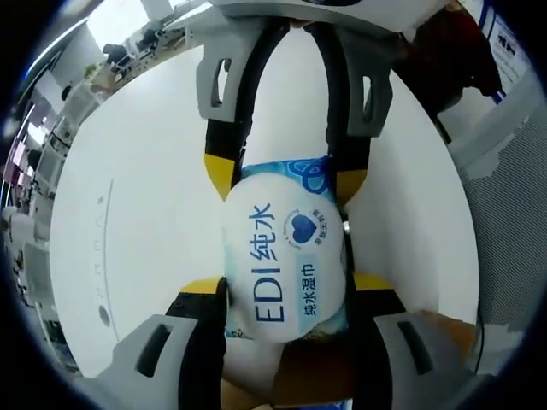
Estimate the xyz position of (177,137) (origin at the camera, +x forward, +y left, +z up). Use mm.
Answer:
(225, 153, 89)

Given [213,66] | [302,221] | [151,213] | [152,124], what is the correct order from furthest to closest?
[152,124]
[151,213]
[302,221]
[213,66]

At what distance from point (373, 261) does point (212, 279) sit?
5.65 inches

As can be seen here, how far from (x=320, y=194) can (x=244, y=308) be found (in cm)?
8.7

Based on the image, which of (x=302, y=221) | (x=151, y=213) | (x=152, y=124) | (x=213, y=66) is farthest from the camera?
(x=152, y=124)

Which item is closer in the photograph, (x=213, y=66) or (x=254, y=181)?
(x=213, y=66)

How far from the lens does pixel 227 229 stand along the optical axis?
108mm

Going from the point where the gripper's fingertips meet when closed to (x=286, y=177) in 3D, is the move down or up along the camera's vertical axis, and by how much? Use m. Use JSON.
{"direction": "up", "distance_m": 0.064}

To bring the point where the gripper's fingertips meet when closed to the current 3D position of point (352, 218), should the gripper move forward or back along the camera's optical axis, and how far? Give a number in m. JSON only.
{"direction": "forward", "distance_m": 0.045}

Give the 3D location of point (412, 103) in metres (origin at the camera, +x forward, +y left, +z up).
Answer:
(0.218, -0.223, 0.162)

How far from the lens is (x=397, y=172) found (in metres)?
0.18

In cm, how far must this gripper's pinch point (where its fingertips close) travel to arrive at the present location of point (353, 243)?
8.1

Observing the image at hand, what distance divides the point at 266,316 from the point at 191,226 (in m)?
0.13

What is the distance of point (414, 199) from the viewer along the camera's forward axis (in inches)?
6.64

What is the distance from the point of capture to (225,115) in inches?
3.37

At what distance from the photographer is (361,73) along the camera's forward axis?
66 mm

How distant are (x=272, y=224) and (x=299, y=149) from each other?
120 mm

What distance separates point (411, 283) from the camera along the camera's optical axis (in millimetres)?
140

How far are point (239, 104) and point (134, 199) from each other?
0.23 m

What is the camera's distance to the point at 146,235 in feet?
0.59

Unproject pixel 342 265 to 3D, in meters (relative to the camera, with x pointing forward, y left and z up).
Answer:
(0.097, -0.035, -0.039)

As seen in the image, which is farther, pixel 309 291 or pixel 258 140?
pixel 258 140

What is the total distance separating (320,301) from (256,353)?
11.9 centimetres

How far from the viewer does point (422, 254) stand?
148mm

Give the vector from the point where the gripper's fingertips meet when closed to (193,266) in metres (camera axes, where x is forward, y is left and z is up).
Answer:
(0.041, 0.090, -0.020)

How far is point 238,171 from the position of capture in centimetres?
11.1

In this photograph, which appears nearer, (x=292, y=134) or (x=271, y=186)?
(x=271, y=186)
